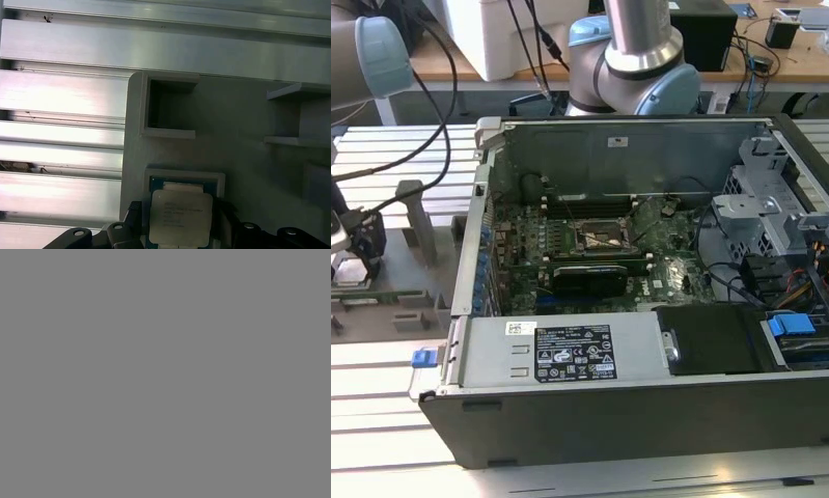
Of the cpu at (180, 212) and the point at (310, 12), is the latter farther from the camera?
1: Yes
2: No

1

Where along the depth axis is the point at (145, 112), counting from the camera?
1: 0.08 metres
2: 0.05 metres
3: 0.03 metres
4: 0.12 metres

4

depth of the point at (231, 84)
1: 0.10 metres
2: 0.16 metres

2

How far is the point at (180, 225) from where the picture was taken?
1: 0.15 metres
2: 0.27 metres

1

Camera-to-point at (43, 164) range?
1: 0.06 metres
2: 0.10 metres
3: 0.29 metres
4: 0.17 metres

4

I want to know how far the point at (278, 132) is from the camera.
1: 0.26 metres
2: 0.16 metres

2

